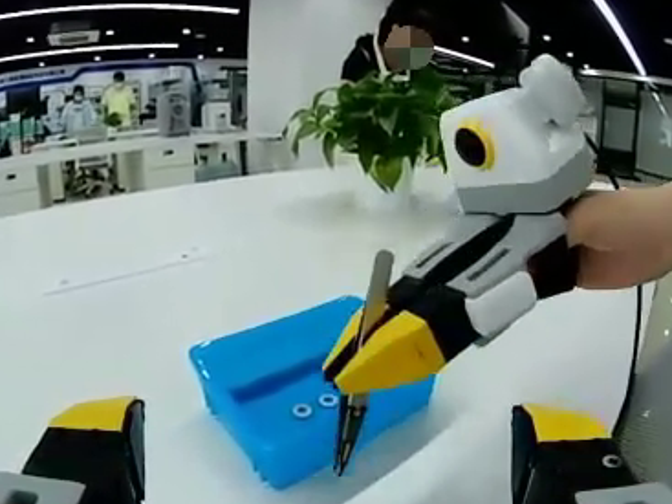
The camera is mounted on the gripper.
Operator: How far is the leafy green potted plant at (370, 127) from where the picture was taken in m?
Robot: 0.723 meters.
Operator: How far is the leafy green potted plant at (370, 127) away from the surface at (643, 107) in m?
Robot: 5.618 meters.
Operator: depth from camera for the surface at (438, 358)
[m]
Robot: 0.162 meters.
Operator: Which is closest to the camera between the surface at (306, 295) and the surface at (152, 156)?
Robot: The surface at (306, 295).
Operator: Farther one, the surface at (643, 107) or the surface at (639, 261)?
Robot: The surface at (643, 107).
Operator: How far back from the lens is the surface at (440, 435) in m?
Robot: 0.263 meters.
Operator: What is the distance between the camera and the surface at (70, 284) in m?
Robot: 0.455 meters.
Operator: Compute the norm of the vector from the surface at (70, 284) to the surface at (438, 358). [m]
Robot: 0.514 meters.
